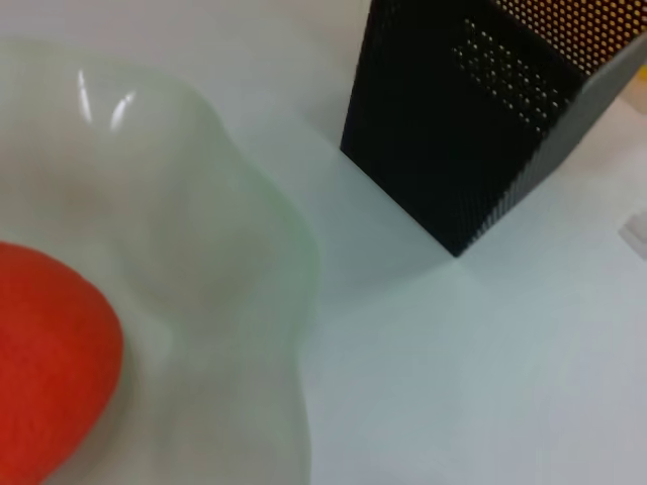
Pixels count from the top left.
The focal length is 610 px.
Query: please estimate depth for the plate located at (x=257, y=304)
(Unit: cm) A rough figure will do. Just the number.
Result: 23
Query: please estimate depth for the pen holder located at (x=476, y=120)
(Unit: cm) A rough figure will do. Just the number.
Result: 19
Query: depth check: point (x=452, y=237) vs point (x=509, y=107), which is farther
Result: point (x=452, y=237)
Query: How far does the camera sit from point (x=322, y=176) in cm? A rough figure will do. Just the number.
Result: 26
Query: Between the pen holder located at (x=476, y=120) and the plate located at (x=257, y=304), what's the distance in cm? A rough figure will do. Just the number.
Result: 10
